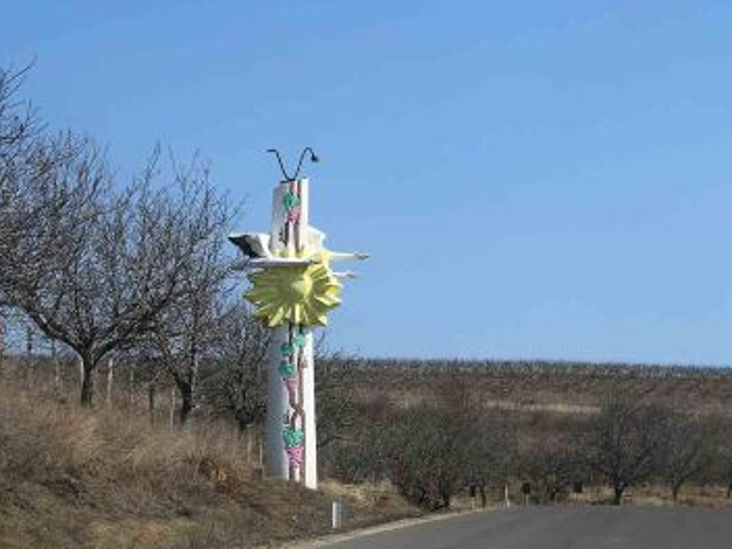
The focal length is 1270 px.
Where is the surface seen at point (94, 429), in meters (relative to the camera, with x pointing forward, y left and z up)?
(25.48, 5.32, -3.05)

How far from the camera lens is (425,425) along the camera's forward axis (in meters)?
55.0

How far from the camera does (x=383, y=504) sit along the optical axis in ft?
143

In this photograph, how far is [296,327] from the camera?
3465 centimetres

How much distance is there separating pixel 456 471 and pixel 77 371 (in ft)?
67.5

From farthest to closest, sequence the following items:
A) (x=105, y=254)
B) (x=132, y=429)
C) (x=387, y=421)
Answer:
(x=387, y=421) > (x=105, y=254) > (x=132, y=429)

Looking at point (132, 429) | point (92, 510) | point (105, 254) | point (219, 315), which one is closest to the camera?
point (92, 510)

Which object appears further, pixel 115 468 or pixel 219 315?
pixel 219 315

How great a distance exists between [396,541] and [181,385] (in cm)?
1466

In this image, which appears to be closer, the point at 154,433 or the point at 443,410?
the point at 154,433

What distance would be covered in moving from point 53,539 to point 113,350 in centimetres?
1412

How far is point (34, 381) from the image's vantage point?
28.4 m

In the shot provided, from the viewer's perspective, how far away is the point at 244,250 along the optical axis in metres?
35.1

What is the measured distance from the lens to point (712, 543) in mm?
24984

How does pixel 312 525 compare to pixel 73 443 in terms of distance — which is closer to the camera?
pixel 73 443

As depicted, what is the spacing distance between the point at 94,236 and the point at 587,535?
47.3 ft

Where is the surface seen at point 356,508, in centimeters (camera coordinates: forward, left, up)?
(3873, 27, -712)

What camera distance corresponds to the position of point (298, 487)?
3373 centimetres

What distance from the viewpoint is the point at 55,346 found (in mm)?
35387

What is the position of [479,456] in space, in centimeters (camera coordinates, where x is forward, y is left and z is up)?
(6258, -562, -902)

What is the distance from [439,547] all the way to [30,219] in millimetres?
9788

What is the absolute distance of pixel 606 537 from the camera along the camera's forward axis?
2581 cm

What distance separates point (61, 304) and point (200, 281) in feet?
14.8
